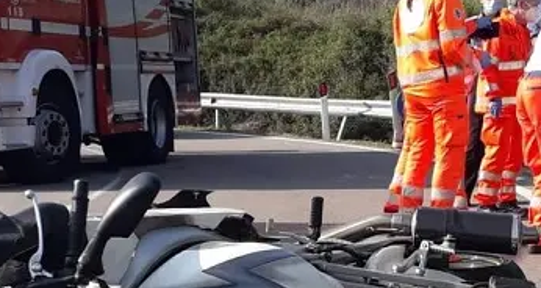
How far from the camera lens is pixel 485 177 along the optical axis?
28.2 ft

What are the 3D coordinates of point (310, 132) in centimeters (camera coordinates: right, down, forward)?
(73, -22, 2096)

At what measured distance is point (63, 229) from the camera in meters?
3.17

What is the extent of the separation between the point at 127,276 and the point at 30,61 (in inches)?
307

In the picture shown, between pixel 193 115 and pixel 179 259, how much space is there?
13361 mm

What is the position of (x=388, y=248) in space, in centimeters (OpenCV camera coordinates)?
(44, 39, 423)

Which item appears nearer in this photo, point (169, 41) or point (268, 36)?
point (169, 41)

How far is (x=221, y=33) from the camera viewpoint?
24660 mm

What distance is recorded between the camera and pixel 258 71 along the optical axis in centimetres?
2368

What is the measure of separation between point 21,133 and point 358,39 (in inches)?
480

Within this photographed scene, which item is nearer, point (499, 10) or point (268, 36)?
point (499, 10)

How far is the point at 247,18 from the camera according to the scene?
25211 millimetres

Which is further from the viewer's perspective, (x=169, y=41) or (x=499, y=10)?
(x=169, y=41)

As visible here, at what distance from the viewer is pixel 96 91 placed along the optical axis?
12441 mm

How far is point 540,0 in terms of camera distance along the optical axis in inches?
366

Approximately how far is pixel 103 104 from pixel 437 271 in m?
8.90

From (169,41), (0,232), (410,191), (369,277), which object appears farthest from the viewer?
(169,41)

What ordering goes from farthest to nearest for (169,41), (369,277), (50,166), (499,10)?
(169,41) → (50,166) → (499,10) → (369,277)

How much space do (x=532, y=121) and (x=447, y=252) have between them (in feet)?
10.7

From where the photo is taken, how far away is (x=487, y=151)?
8.64 m

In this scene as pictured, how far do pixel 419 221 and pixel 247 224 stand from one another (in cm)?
75

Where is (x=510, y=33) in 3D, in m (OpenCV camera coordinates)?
(1.86, -0.86, 8.85)

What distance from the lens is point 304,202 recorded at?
9.82m
